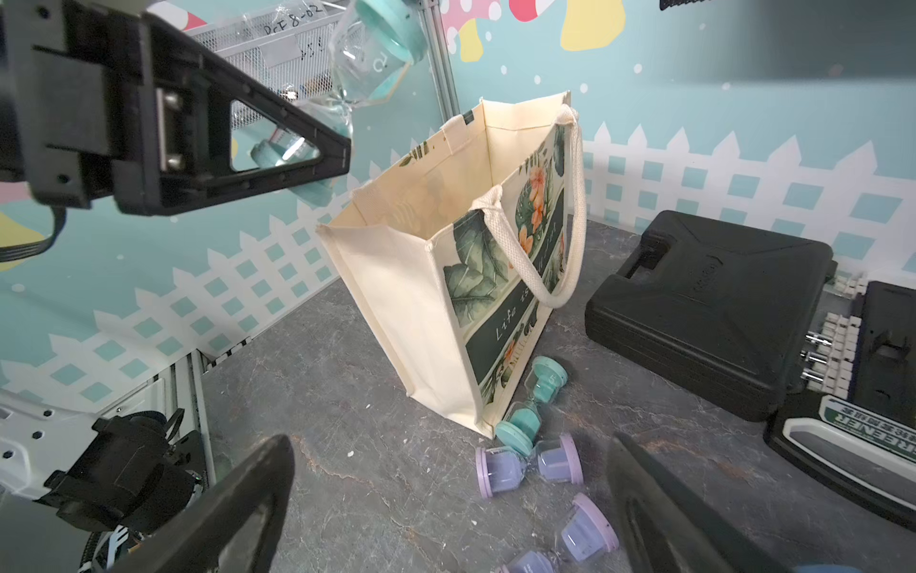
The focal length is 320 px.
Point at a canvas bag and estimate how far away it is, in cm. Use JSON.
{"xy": [446, 237], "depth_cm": 23.7}
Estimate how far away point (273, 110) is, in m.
0.14
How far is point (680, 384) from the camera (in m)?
0.36
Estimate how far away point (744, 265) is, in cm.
38.5
